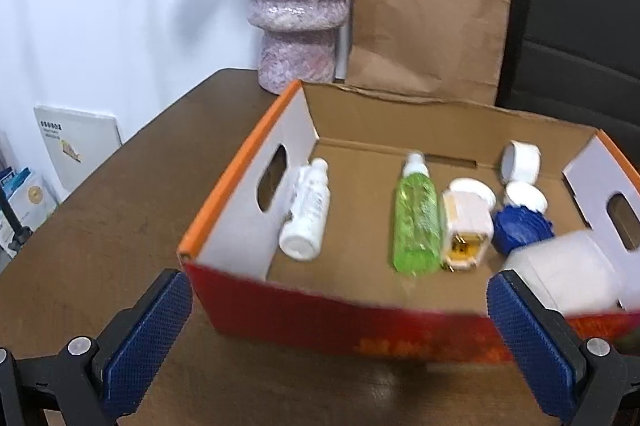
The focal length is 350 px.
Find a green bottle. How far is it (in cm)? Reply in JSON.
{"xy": [418, 222], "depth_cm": 23.2}
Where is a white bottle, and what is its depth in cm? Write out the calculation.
Pixel: (300, 235)
Edge pixels: (291, 206), (326, 213)
Size in pixels = √((326 − 291)² + (213 − 206)²) = 36 px
Physical size ≈ 2.5 cm
Distance = focal length × physical size ÷ size in pixels = 350 × 2.5 ÷ 36 = 24.3 cm
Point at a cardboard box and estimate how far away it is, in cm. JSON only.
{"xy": [341, 301], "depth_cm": 13.8}
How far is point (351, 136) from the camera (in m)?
0.35
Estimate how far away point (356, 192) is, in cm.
30.3
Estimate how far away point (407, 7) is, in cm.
40.2
